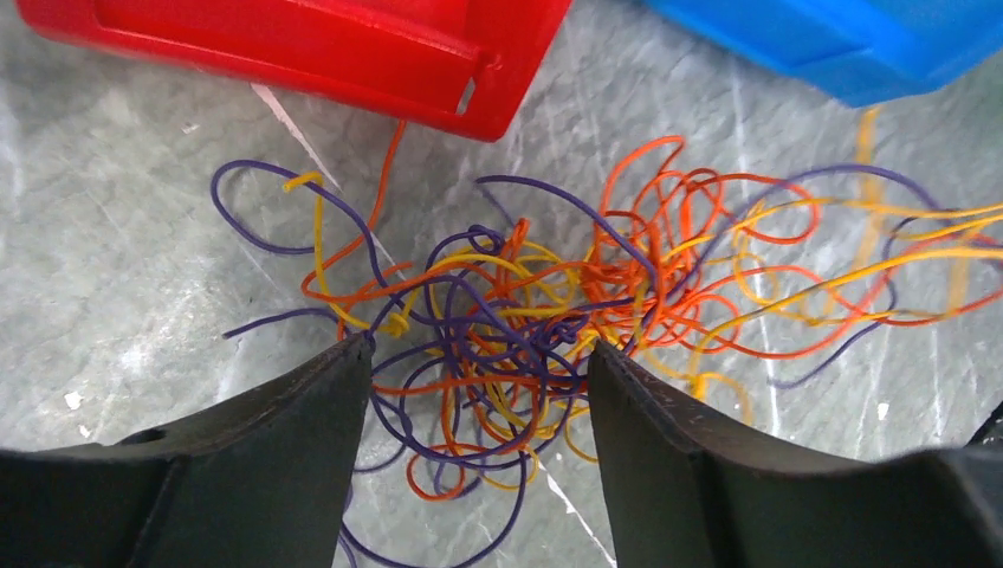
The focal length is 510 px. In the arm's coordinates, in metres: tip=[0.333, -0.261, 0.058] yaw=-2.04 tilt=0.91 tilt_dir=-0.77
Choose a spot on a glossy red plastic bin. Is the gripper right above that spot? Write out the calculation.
Glossy red plastic bin: at (429, 62)
Going straight down, the gripper lands at: (447, 332)
Offset right in the image: about -0.016 m
Offset up in the image: about 0.078 m
Image right, in the arm's axes = (cos(yaw), sin(yaw)) = (cos(-2.04), sin(-2.04)) = (-0.452, -0.892)
Image up, in the arm's axes = (-sin(yaw), cos(yaw)) = (0.892, -0.452)
Move = offset right * image right + offset up * image up = -0.016 * (-0.452, -0.892) + 0.078 * (0.892, -0.452) = (0.077, -0.021) m
Target = tip + move = (0.333, -0.261) + (0.077, -0.021) = (0.410, -0.282) m
Length of the move = sqrt(0.077^2 + (-0.021)^2) = 0.080 m
Lined up (within 0.02 m)? 0.080 >= 0.02, so no
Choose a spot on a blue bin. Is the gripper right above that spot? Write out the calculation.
Blue bin: at (879, 50)
Going straight down, the gripper lands at: (447, 332)
Offset right in the image: about 0.141 m
Offset up in the image: about 0.102 m
Image right, in the arm's axes = (cos(yaw), sin(yaw)) = (cos(-2.04), sin(-2.04)) = (-0.452, -0.892)
Image up, in the arm's axes = (-sin(yaw), cos(yaw)) = (0.892, -0.452)
Move = offset right * image right + offset up * image up = 0.141 * (-0.452, -0.892) + 0.102 * (0.892, -0.452) = (0.027, -0.172) m
Target = tip + move = (0.333, -0.261) + (0.027, -0.172) = (0.360, -0.433) m
Length of the move = sqrt(0.027^2 + (-0.172)^2) = 0.174 m
Lined up (within 0.02 m)? 0.174 >= 0.02, so no
